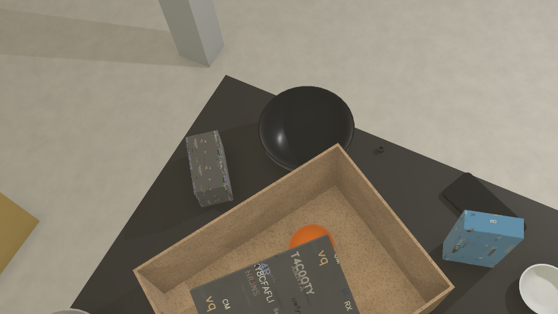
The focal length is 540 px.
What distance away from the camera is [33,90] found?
220.5 centimetres

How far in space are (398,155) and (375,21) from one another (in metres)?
1.276

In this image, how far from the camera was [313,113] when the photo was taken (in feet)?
3.735

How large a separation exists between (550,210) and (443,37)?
129.4 centimetres

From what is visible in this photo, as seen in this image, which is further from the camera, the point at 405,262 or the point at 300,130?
the point at 300,130

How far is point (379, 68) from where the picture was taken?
212.9 cm

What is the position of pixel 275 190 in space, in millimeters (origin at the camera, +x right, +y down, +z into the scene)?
(-5, 58, 926)

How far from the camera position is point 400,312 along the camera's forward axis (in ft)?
3.146

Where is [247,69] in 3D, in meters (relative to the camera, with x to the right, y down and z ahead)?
(-0.128, -0.353, 2.174)

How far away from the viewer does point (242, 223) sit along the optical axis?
0.955 m

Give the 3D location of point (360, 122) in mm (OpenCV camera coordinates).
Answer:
(306, -131, 2027)

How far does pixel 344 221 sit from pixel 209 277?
280 mm

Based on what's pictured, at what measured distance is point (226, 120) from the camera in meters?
1.168

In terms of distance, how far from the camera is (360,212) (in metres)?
1.027

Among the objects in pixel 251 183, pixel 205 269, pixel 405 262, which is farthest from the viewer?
pixel 251 183

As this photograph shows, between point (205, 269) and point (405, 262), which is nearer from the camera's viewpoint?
point (405, 262)

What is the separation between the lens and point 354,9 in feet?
7.457

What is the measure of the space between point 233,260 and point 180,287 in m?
0.111

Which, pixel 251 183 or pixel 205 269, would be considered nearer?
pixel 205 269

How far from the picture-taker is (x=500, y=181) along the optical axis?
6.170 ft

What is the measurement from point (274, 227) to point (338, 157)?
0.201m

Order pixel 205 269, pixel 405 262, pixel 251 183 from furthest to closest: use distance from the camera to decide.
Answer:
pixel 251 183 > pixel 205 269 > pixel 405 262

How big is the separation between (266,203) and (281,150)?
0.632 ft
